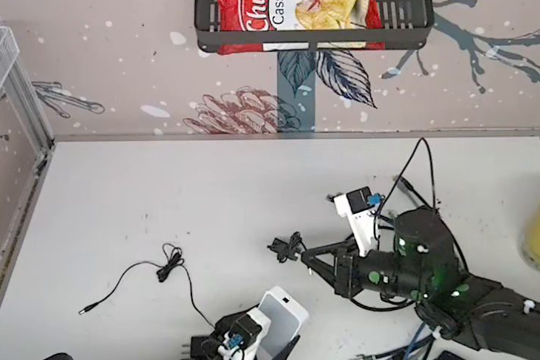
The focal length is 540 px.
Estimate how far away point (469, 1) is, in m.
1.06
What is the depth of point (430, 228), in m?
0.66
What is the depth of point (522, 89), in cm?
121.3
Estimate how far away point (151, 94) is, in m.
1.21
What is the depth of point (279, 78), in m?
1.19
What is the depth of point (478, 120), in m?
1.27
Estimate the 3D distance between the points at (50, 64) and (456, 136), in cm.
92.9
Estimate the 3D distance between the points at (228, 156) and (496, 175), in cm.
60.2
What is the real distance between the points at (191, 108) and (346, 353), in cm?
65.1
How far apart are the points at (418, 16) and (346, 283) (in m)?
0.52
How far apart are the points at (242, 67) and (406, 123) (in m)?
0.41
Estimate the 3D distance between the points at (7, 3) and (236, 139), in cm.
55.3
